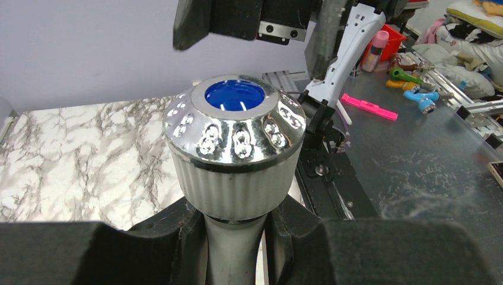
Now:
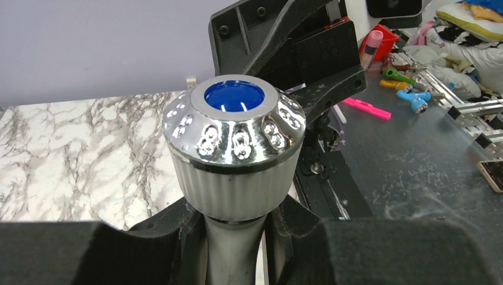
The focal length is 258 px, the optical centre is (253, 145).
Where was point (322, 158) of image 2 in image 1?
[327, 159]
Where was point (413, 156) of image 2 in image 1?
[420, 157]
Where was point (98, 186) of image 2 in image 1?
[107, 189]
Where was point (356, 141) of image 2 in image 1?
[361, 143]
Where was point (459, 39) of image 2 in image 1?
[471, 36]
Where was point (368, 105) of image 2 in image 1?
[373, 106]
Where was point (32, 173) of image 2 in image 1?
[45, 176]
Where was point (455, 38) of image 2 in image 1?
[467, 35]
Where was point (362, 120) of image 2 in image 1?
[368, 121]
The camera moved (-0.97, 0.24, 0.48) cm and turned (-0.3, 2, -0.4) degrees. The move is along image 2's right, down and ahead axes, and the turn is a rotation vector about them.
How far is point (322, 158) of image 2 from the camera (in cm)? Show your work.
Match in image 1: (327, 159)
Lens distortion: small
Without the rotation = (327, 159) rotated by (0.3, -2, 0.4) degrees = (317, 158)
Parallax in x = 317 - 322 = -5 px, too small to triangulate
Depth ≈ 61.5 cm
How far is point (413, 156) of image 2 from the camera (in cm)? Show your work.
Match in image 1: (420, 157)
Lens distortion: small
Without the rotation = (420, 157) rotated by (0.3, -2, 0.4) degrees = (407, 157)
Parallax in x = 407 - 413 = -6 px, too small to triangulate
Depth ≈ 63.6 cm
